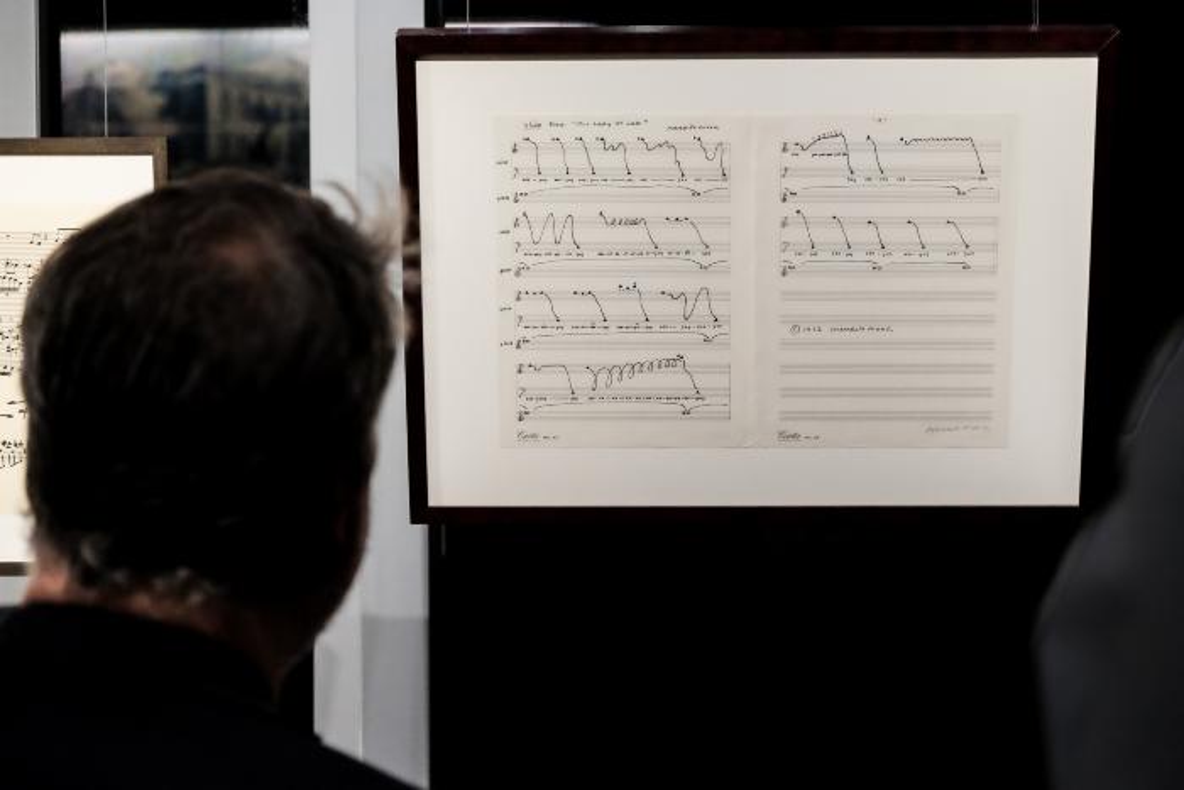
[INFO] dist the handwritten musical score at 755,279 to the wooden picture frame at 712,58: 0.20 meters
[INFO] depth reading for the wooden picture frame at 712,58: 1.72 meters
[INFO] the handwritten musical score at 755,279 vs the wooden picture frame at 712,58 bigger: The wooden picture frame
